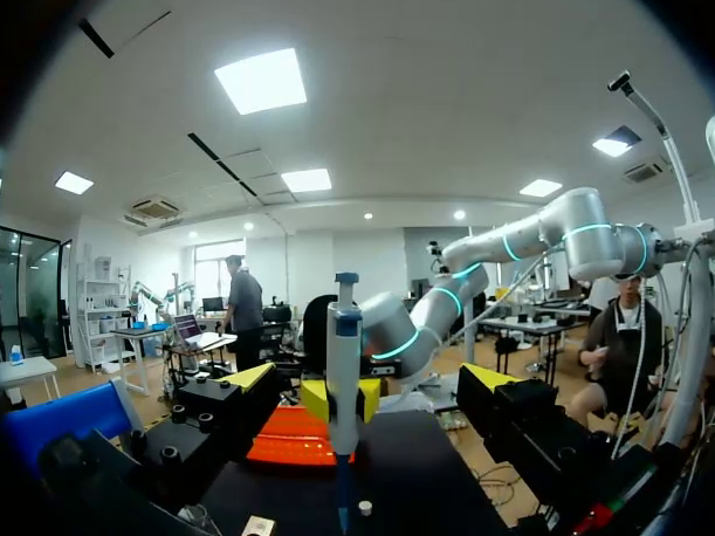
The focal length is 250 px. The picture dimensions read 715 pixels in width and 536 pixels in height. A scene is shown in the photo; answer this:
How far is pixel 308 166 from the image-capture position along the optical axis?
9.189ft

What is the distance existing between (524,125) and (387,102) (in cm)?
143.7

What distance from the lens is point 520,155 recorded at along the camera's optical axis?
2.37 metres

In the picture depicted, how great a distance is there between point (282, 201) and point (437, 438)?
12.749 ft

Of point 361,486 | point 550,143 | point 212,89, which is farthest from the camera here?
point 550,143

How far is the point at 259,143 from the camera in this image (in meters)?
2.13

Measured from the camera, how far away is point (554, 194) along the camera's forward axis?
3.49m

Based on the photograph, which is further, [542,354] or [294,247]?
[294,247]

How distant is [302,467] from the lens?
1.321 ft

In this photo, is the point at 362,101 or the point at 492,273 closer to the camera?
the point at 362,101

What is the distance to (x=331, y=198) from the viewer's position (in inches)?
152.47

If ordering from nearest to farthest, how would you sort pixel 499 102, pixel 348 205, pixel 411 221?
pixel 499 102, pixel 348 205, pixel 411 221

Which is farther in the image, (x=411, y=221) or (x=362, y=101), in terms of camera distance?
(x=411, y=221)

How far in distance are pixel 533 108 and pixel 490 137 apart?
0.66 metres

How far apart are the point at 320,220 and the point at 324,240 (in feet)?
2.51

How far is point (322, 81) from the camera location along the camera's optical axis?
1.45 m

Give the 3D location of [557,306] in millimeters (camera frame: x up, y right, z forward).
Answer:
(-513, 2816, 2642)

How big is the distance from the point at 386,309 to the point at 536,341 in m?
4.51

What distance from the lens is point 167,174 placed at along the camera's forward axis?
2207 millimetres

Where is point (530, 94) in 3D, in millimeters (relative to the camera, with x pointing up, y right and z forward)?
(1504, 1440, 1322)

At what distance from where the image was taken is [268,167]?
2.67 meters

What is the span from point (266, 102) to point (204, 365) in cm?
284.3

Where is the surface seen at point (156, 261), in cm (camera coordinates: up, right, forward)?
(18.8, -443.3, 414.1)
